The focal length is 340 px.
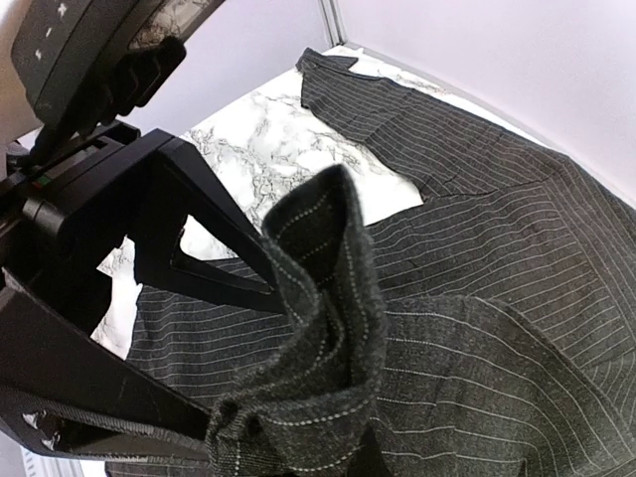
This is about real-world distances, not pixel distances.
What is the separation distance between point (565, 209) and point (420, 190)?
17.1cm

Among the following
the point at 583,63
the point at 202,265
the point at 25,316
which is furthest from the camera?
the point at 583,63

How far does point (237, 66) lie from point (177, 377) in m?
0.565

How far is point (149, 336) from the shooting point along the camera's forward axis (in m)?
0.347

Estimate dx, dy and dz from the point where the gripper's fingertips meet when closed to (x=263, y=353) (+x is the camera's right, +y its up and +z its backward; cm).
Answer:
(-4.4, -5.8, -21.3)

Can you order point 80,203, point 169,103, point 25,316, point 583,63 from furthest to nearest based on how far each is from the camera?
1. point 169,103
2. point 583,63
3. point 80,203
4. point 25,316

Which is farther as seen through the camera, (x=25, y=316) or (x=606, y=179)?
(x=606, y=179)

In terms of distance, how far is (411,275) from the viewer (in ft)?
1.023

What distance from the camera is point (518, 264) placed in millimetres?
287

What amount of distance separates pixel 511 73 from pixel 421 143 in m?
0.171

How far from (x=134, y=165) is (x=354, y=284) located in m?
0.081

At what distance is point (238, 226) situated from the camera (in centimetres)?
12.1

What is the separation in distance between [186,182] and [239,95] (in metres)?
0.611

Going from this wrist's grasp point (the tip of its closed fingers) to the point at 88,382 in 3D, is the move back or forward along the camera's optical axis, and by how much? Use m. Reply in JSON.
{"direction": "back", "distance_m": 0.042}

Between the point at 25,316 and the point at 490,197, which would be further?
the point at 490,197

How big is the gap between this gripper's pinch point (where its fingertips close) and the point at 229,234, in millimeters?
67

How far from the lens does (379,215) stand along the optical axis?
372 millimetres

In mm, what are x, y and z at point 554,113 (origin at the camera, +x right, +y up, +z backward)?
(323, 162, -354)

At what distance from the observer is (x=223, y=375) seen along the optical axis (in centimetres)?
30.6

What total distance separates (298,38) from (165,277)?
0.674 m

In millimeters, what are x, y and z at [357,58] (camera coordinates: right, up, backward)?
(90, 338, -588)

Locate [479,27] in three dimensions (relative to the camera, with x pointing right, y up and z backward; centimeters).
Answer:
(23.4, 28.8, -37.2)

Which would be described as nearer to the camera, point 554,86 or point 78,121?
point 78,121

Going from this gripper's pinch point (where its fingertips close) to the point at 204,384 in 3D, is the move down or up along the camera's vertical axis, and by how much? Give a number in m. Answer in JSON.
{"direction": "down", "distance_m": 0.093}

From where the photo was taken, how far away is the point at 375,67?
0.557m

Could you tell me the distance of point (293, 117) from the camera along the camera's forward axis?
519 mm

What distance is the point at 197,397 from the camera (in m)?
0.294
